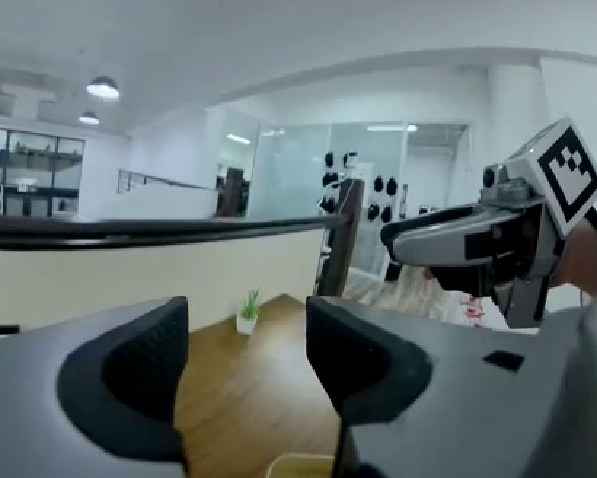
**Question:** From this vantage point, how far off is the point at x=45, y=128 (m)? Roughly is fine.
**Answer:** 2.8

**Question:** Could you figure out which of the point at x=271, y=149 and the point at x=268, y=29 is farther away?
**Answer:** point at x=271, y=149

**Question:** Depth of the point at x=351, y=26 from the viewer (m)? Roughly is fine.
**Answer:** 1.3

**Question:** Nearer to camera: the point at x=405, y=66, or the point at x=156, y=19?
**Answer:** point at x=405, y=66

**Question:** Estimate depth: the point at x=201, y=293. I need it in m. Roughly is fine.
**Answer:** 0.5

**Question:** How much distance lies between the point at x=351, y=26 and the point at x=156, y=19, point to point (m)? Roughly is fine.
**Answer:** 2.9

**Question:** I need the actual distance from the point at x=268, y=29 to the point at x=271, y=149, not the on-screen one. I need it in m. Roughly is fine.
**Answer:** 2.6

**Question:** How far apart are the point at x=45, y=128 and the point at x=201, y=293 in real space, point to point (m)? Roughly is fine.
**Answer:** 7.1

